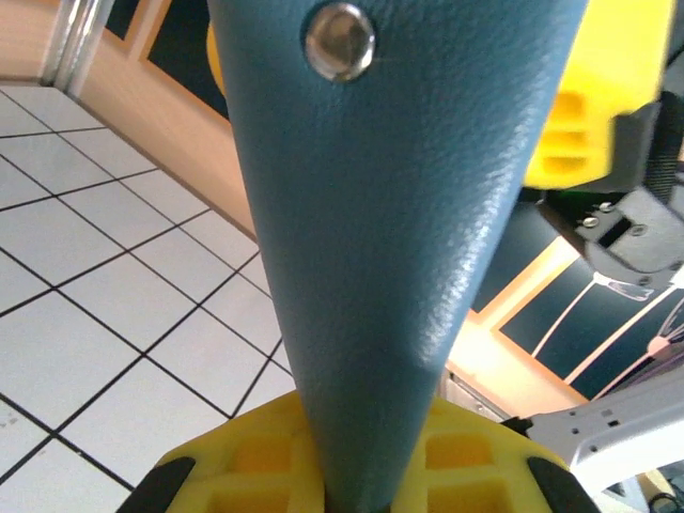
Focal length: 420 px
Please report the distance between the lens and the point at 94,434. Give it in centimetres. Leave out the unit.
30.9

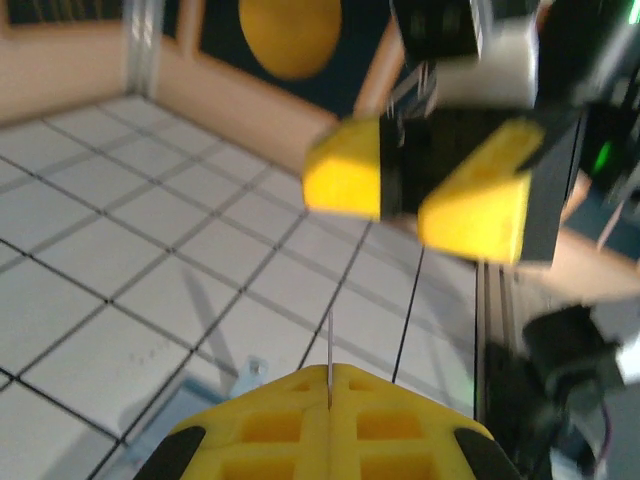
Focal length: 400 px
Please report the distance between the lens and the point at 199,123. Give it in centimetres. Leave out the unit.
78.1

